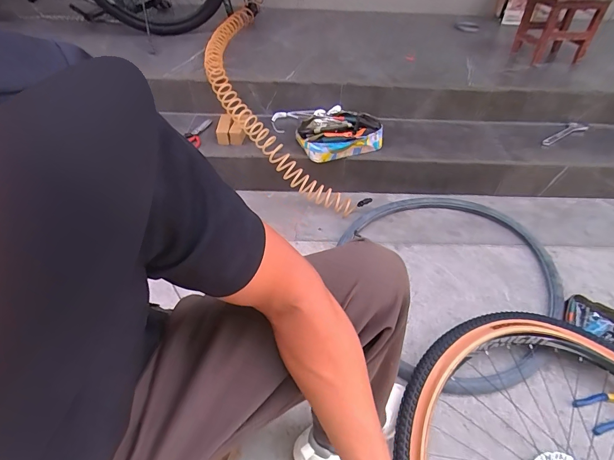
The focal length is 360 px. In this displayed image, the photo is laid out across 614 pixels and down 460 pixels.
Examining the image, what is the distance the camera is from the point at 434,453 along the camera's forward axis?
0.727 meters

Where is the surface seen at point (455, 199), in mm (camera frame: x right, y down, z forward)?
(548, -114, 1327)

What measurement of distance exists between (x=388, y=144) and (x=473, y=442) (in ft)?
3.152

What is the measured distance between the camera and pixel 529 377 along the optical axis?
0.846 meters

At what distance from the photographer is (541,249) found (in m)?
1.125

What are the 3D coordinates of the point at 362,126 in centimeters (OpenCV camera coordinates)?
(20.7, -38.8, 134.2)

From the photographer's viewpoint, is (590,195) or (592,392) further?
(590,195)

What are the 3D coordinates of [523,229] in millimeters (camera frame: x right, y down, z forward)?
(713, -1, 1184)

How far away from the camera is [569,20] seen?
1.358 m

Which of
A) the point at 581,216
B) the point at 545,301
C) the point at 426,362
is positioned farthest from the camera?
the point at 581,216

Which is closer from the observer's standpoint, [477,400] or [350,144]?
[477,400]

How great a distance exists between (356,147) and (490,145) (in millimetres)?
555

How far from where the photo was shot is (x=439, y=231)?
3.936 feet

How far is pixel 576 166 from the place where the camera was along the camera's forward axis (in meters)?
1.198

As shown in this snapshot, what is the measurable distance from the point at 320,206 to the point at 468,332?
0.660 metres

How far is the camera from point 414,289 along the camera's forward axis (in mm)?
1034

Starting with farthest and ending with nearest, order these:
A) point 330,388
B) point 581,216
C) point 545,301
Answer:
point 581,216 > point 545,301 > point 330,388

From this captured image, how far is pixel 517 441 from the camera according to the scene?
758 millimetres

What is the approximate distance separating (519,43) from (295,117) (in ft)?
3.228

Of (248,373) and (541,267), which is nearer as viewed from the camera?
(248,373)

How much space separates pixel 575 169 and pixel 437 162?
445 millimetres

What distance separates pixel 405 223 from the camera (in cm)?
122.1

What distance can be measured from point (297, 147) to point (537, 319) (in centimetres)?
92.4
